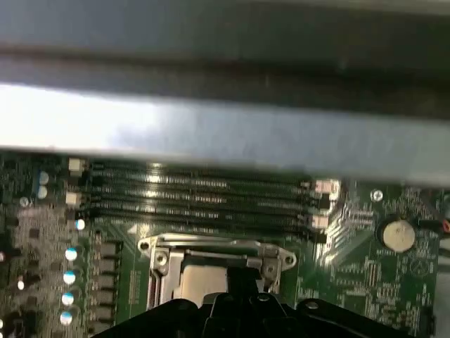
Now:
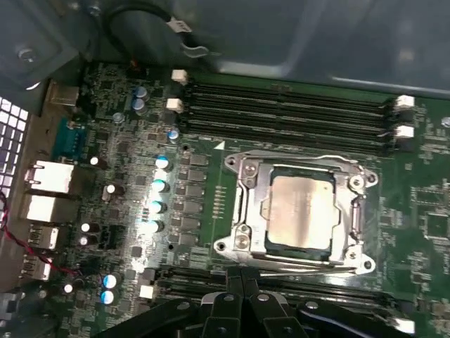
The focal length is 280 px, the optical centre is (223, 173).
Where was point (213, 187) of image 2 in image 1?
[128, 271]
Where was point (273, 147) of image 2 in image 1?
[188, 229]
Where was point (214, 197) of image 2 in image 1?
[130, 281]
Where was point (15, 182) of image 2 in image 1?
out of view
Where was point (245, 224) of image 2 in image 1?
hidden
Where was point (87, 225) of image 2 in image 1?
[0, 322]
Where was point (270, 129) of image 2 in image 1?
[184, 211]
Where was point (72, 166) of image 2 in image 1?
out of view
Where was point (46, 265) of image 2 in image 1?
out of view
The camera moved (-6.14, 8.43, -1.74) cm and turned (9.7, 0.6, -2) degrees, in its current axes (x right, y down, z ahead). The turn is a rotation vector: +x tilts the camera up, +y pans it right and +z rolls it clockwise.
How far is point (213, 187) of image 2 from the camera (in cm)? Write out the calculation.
Match in image 1: (128, 271)
Lens distortion: small
With the camera's turn undone = (128, 271) rotated by (-9.7, -0.6, 2) degrees = (113, 325)
Disparity in y = 325 − 187 = 138 px
Pixels from centre = 325 − 173 = 152 px
Depth = (focal length × move down − pixels from centre × move ahead) ÷ disparity = (280 × 8.43 − 152 × (-1.74)) ÷ 138 = (2360.4 − (-264.48)) ÷ 138 = 2624.88 ÷ 138 = 19.0 cm
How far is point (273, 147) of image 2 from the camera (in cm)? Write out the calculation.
Match in image 1: (188, 229)
Lens distortion: small
With the camera's turn undone = (188, 229) rotated by (-9.7, -0.6, 2) degrees = (180, 279)
Disparity in y = 279 − 147 = 132 px
Pixels from centre = 279 − 173 = 106 px
Depth = (focal length × move down − pixels from centre × move ahead) ÷ disparity = (280 × 8.43 − 106 × (-1.74)) ÷ 132 = (2360.4 − (-184.44)) ÷ 132 = 2544.84 ÷ 132 = 19.3 cm
